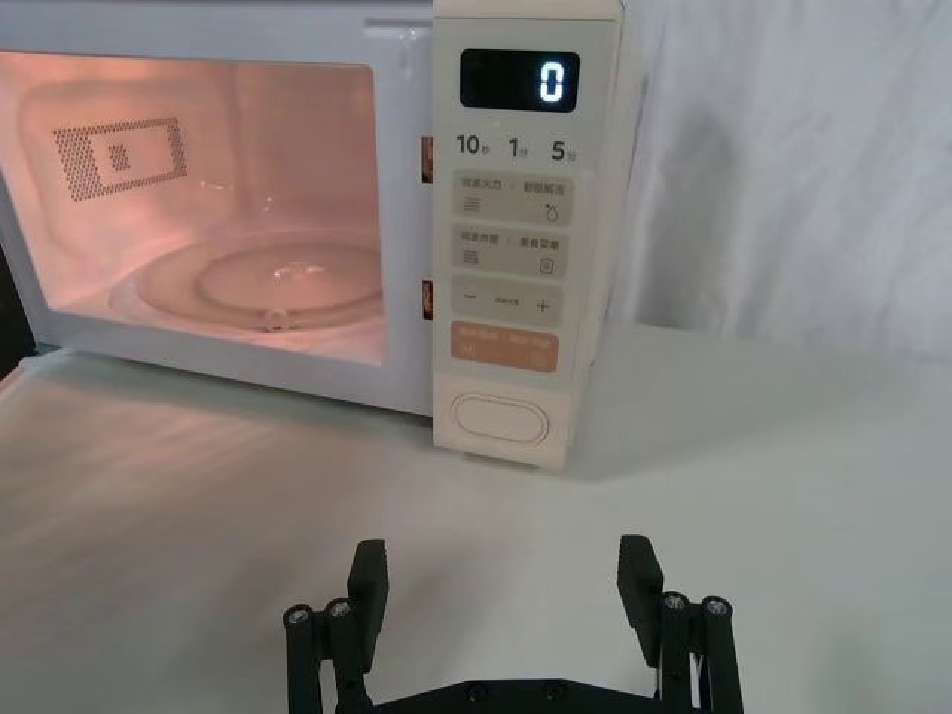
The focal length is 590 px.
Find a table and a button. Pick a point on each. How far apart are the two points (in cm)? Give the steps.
Table: pixel (744, 493), depth ≈ 35.3 cm
Button: pixel (502, 421), depth ≈ 34.0 cm
Gap in the image plane ≈ 15.4 cm
Depth gap = 35.3 − 34.0 = 1.3 cm
Total distance = √(gap in the image plane² + depth gap²) = √(15.4² + 1.3²) = 15.5 cm
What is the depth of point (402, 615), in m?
0.270
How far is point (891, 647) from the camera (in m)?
0.264
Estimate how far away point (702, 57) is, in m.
0.530
